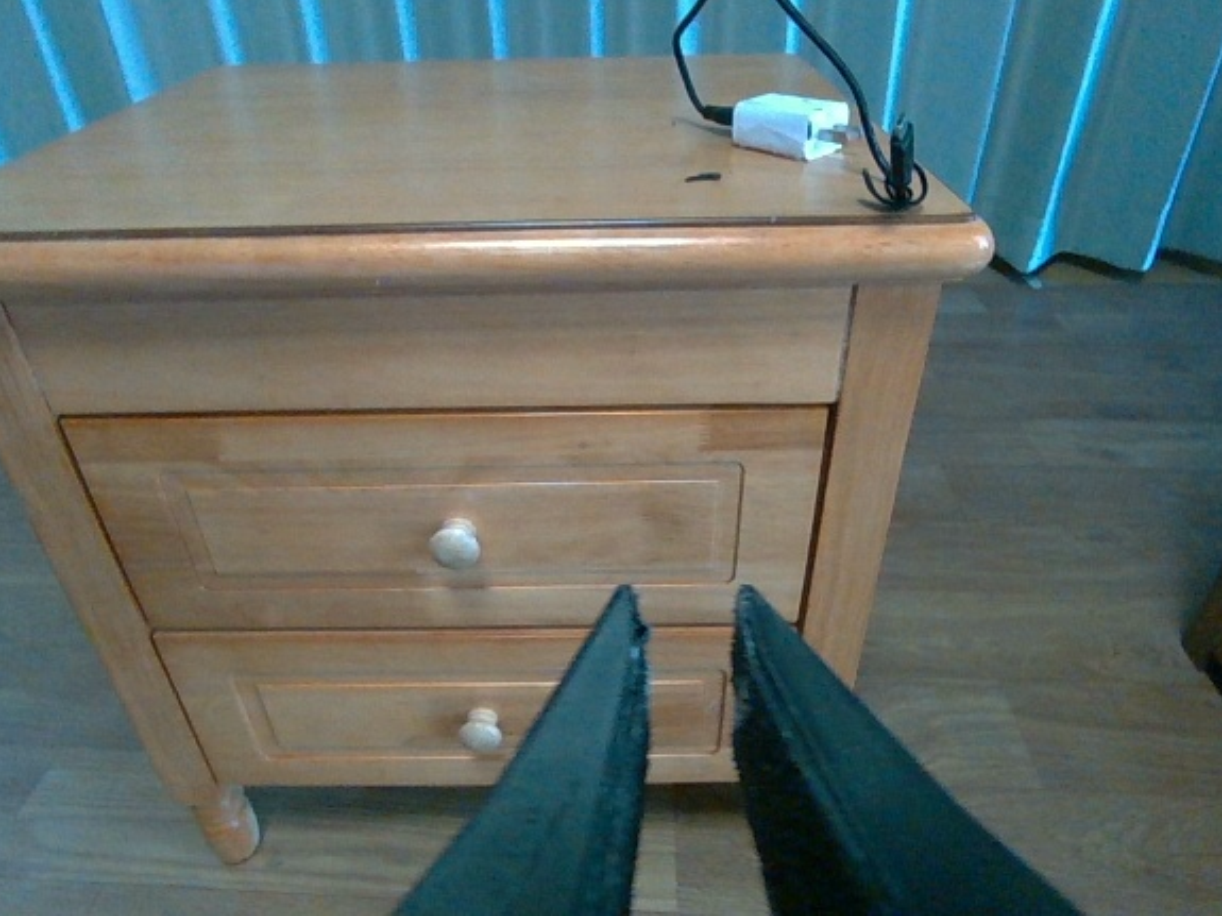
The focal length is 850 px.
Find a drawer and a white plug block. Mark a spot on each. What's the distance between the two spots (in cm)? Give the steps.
Drawer: pixel (243, 521), depth: about 44.5 cm
White plug block: pixel (781, 124), depth: about 42.3 cm
Gap across the image: about 34.4 cm
Depth gap = 44.5 - 42.3 = 2.2 cm
Straight-line distance = sqrt(gap across the image^2 + depth gap^2) = sqrt(34.4^2 + 2.2^2) = 34.5 cm
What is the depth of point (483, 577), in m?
0.464
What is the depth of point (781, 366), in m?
0.386
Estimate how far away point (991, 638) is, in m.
0.794
